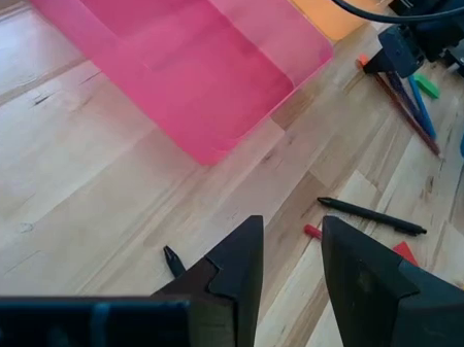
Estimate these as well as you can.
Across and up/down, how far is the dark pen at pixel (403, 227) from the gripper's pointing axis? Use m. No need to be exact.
Move the gripper 0.14 metres to the right and 0.13 metres down.
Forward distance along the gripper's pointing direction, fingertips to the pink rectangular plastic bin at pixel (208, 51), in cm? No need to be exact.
Roughly 29 centimetres.
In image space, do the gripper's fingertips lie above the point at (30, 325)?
Yes.
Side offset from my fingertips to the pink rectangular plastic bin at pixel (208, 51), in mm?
Around 75 millimetres to the left.
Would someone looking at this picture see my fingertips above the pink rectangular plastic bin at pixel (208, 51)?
No.
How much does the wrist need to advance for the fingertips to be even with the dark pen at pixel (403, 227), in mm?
233 millimetres.
